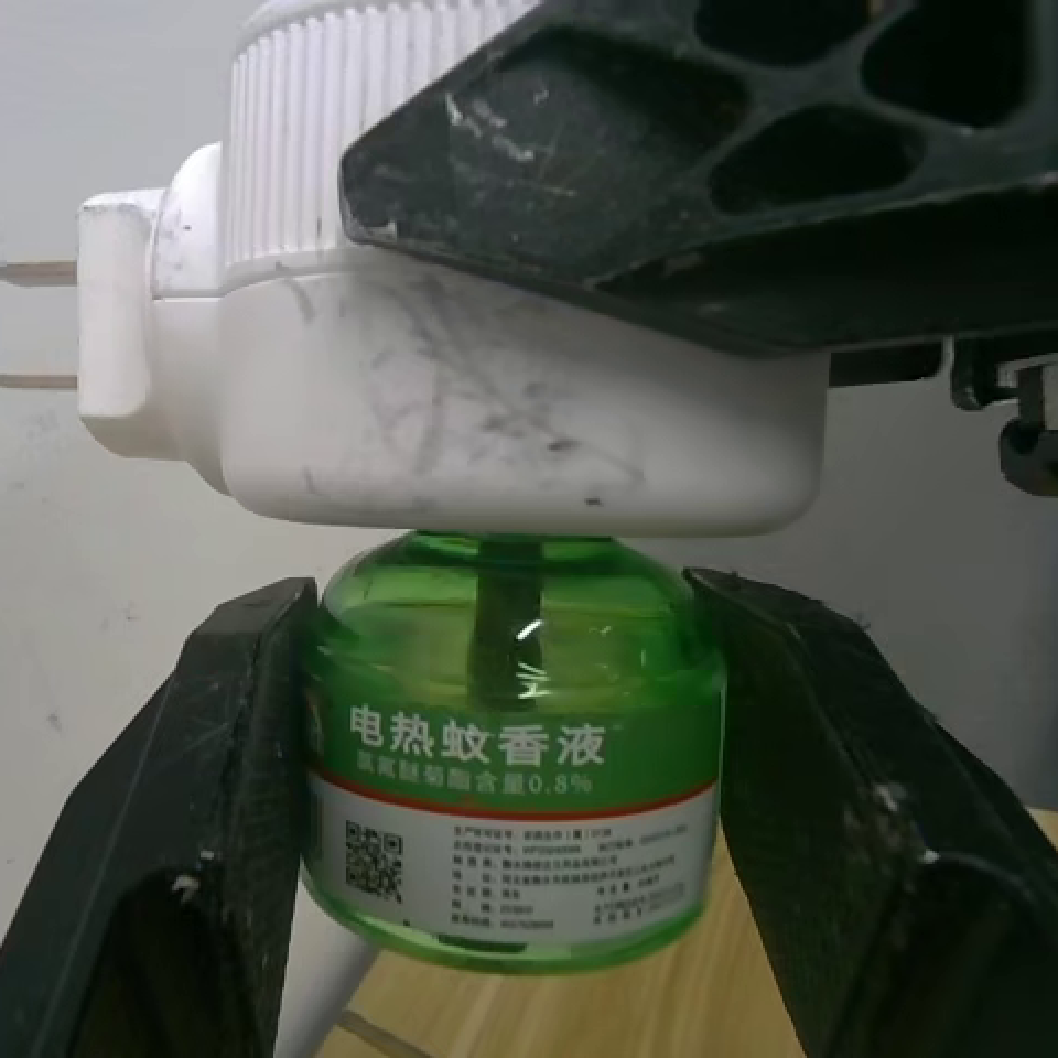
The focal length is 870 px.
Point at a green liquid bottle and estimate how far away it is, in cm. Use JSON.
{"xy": [501, 761], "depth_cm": 6.9}
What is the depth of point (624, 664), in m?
0.07
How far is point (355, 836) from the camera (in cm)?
7.5
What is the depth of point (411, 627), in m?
0.07
